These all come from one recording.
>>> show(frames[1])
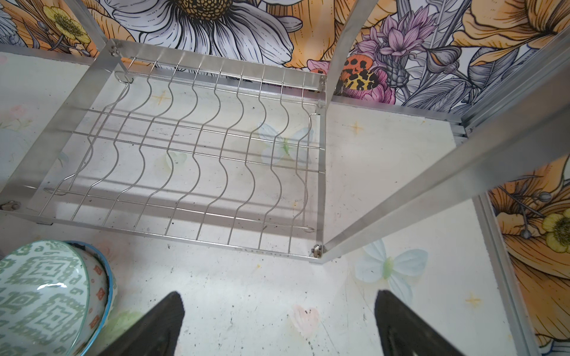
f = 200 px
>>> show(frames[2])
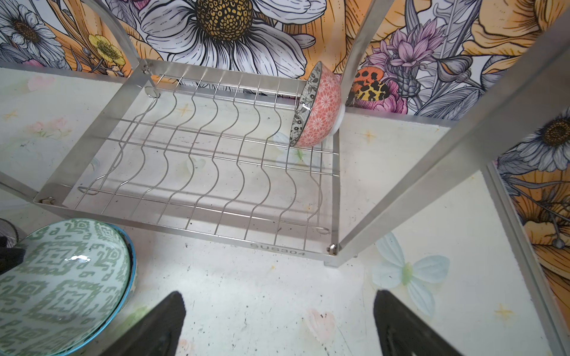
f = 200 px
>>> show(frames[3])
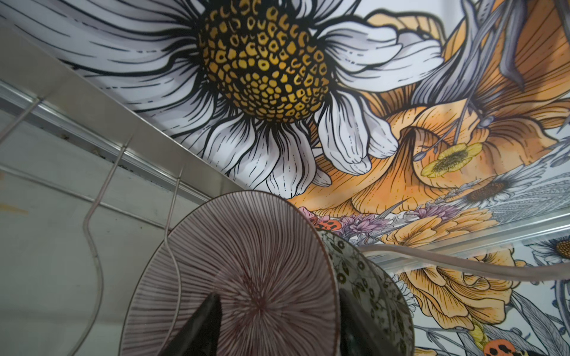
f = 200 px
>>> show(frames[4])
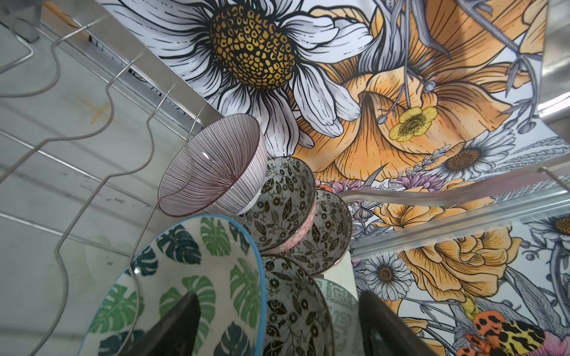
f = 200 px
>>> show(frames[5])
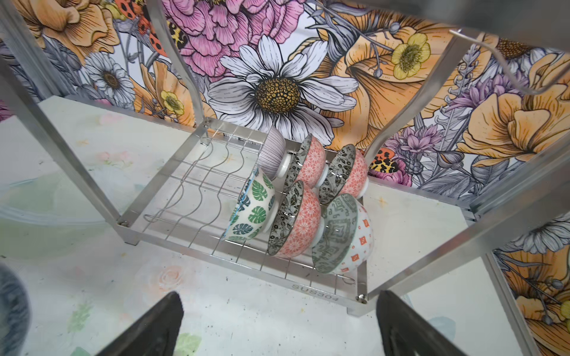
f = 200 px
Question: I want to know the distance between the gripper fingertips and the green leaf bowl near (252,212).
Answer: Approximately 6.8 inches.

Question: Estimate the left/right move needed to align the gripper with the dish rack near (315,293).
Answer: 2.0 inches right.

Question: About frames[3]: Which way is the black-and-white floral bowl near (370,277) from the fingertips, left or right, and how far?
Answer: 2.6 inches right.

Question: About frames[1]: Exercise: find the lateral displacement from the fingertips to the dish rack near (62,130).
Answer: 11.5 inches left.

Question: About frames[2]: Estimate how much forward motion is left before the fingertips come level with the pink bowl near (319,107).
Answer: Approximately 8.2 inches.

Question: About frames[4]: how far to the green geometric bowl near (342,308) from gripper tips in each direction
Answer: 2.8 inches right / 4.7 inches down / 3.0 inches forward.

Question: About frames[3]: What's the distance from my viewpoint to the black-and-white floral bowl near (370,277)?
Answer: Approximately 5.5 inches.

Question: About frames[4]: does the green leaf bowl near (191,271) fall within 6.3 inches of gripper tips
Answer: Yes.

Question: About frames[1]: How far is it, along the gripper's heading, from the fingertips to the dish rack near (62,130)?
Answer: Approximately 8.6 inches.

